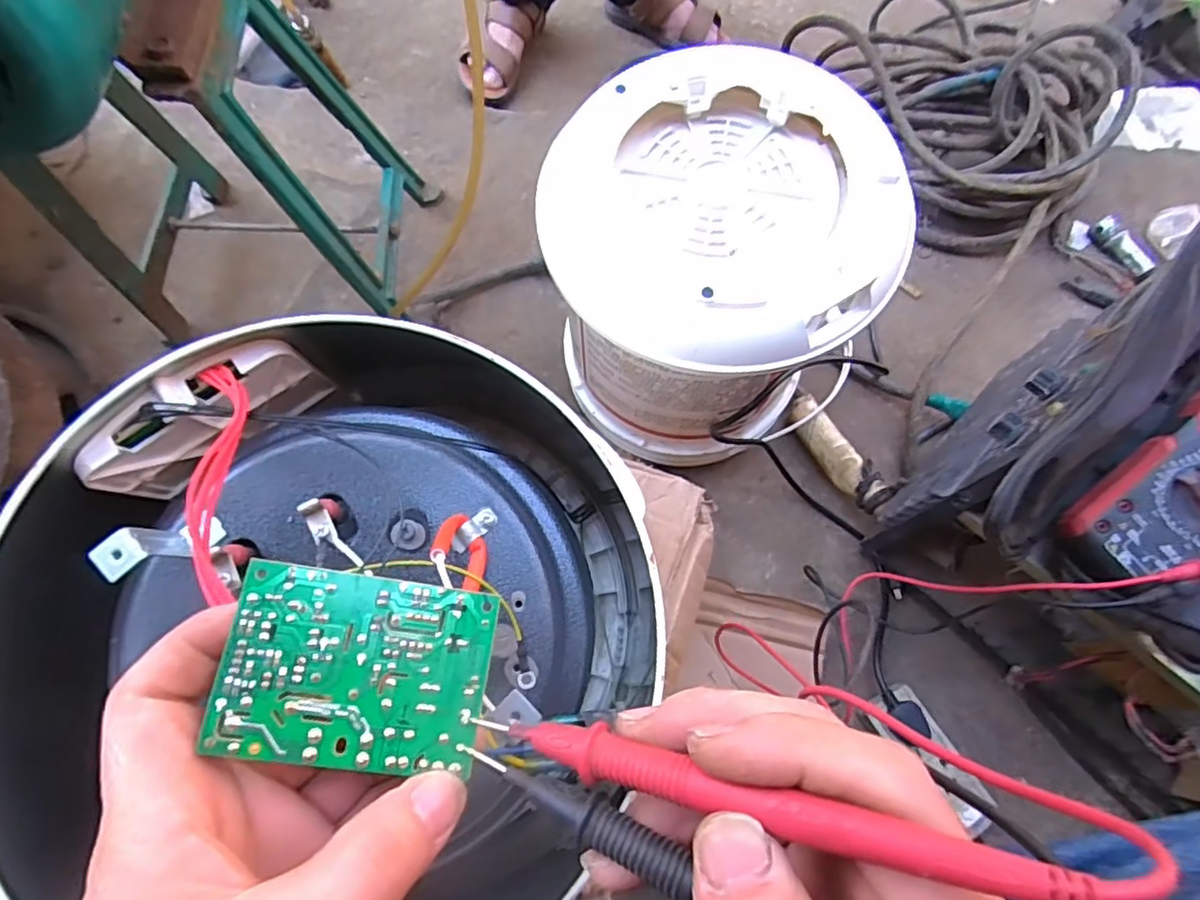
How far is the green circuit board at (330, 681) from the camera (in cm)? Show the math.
Edge pixels: (220, 656), (483, 691)
True span ≈ 7.9 cm
Apparent span = sqrt((483 - 220)^2 + (691 - 656)^2) = 265 px
Focal length ≈ 620 px
Depth = focal length * true span / apparent span = 620 * 7.9 / 265 = 18.5 cm
